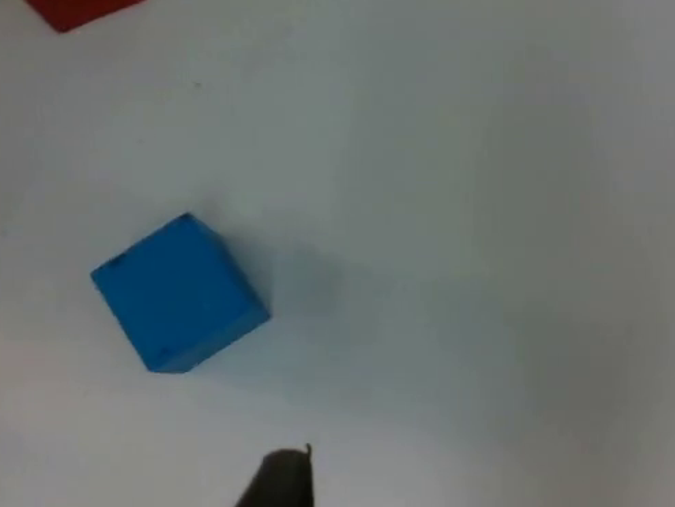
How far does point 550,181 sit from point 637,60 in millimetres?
72

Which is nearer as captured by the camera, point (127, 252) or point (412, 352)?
point (127, 252)

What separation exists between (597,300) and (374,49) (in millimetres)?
160

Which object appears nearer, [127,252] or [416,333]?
[127,252]

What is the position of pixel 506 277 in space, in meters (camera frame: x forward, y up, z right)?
(0.381, -0.011, 0.078)

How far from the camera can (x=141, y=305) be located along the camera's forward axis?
0.34m

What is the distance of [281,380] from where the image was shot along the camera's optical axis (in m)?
0.38

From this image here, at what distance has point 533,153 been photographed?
1.283ft

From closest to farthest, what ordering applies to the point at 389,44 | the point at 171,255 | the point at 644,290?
the point at 171,255
the point at 644,290
the point at 389,44

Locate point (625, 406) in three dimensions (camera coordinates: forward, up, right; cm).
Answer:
(36.5, -6.8, 12.7)

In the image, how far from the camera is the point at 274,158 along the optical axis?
402 mm

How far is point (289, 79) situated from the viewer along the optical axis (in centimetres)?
40.9

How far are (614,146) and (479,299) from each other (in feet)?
0.31

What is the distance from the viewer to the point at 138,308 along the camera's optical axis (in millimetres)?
342

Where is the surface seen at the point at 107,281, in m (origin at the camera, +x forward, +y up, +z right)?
(0.346, -0.012, -0.095)

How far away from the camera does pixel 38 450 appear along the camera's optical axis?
386 mm

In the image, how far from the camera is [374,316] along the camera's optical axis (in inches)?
15.08

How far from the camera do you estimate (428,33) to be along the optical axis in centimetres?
40.7

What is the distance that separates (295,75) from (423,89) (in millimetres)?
63

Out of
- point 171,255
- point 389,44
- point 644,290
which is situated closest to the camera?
point 171,255

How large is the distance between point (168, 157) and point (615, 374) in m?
0.23

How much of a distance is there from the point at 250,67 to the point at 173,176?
0.215 ft

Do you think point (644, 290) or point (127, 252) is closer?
point (127, 252)
